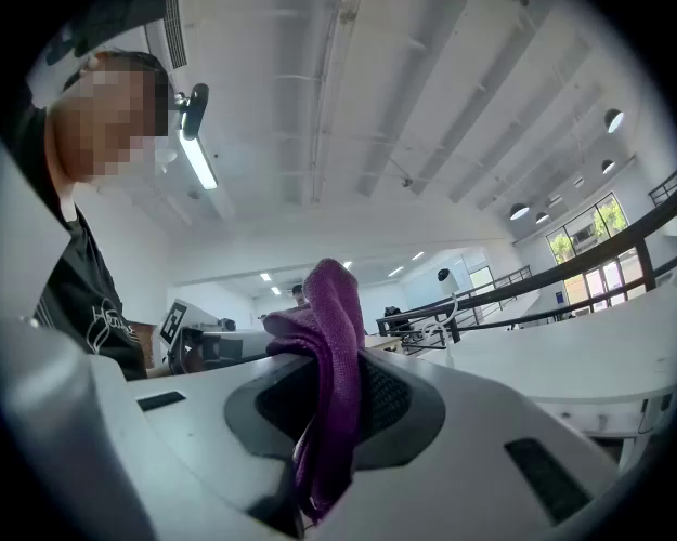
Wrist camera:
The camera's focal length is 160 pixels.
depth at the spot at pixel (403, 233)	3.72 m
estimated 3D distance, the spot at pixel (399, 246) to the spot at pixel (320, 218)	1.89 m
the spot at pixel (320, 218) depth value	3.31 m
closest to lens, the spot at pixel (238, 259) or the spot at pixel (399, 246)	the spot at pixel (238, 259)
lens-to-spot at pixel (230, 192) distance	2.41 m
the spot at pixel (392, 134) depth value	2.21 m
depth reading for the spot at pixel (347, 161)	2.62 m
